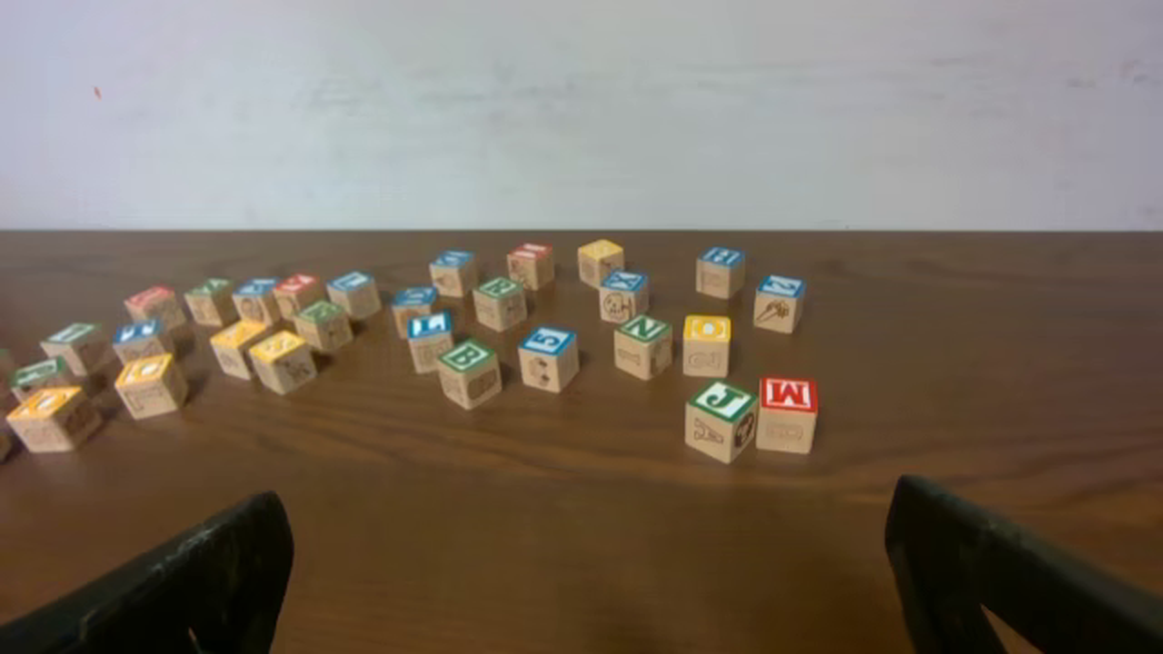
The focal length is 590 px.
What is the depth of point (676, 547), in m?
0.286
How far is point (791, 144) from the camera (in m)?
0.555
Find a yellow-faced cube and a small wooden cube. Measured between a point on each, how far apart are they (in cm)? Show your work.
Yellow-faced cube: at (709, 327), depth ≈ 39.4 cm
Small wooden cube: at (720, 409), depth ≈ 32.4 cm
Offset across the image ≈ 4.5 cm
Depth offset = 39.4 - 32.4 = 7.0 cm
Total distance = sqrt(offset across the image^2 + depth offset^2) = sqrt(4.5^2 + 7.0^2) = 8.3 cm
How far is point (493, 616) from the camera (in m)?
0.263
